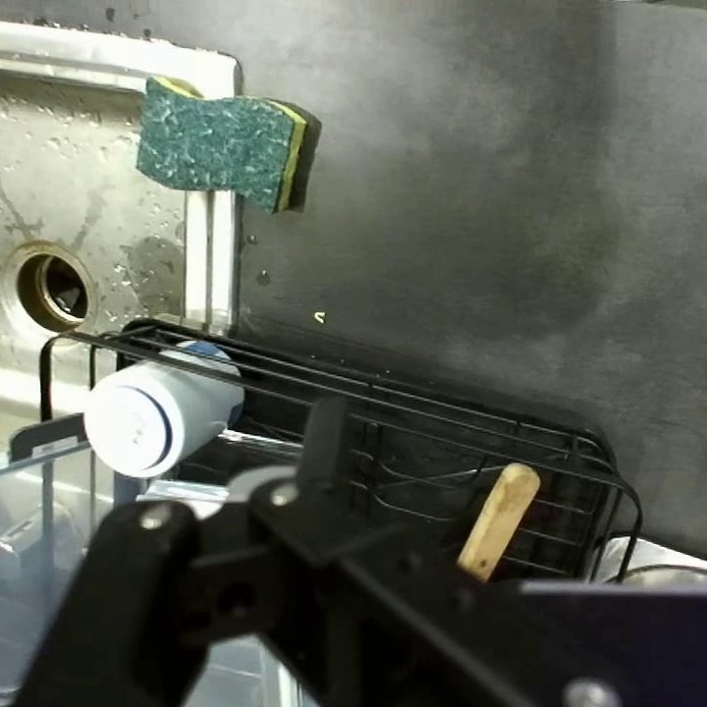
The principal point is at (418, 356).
<question>From the gripper camera's point of view, where exactly is the wooden handle? Please answer with x, y, z in inches using the axes x right, y down, z forward.</question>
<answer>(2.6, 3.8, 19.3)</answer>
<question>Report x, y, z in inches for the white cup, relative to the camera, with axes x right, y down, z forward.</question>
<answer>(-6.2, 1.4, 17.6)</answer>
<question>Relative to the camera, what is the 3D location of the sponge? Give three values in inches along the axes x right, y down, z forward.</question>
<answer>(-5.3, -5.7, 19.7)</answer>
